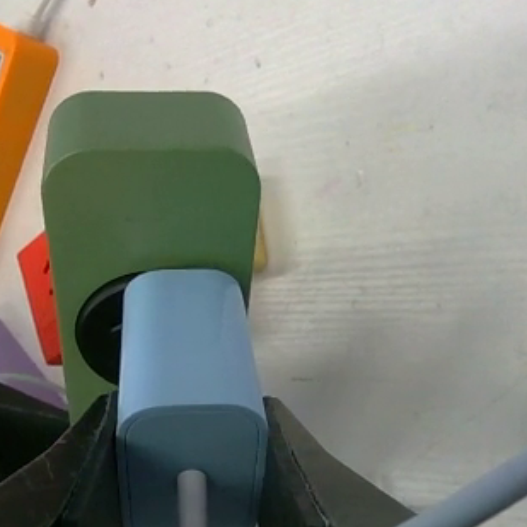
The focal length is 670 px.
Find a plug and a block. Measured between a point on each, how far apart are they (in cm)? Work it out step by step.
Plug: at (186, 374), depth ≈ 12.4 cm
Block: at (150, 186), depth ≈ 13.6 cm
Gap in the image plane ≈ 3.8 cm
Depth gap = 13.6 - 12.4 = 1.2 cm
Straight-line distance = √(gap in the image plane² + depth gap²) = √(3.8² + 1.2²) = 4.0 cm
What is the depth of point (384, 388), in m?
0.269
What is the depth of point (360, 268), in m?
0.277
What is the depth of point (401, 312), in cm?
26.5
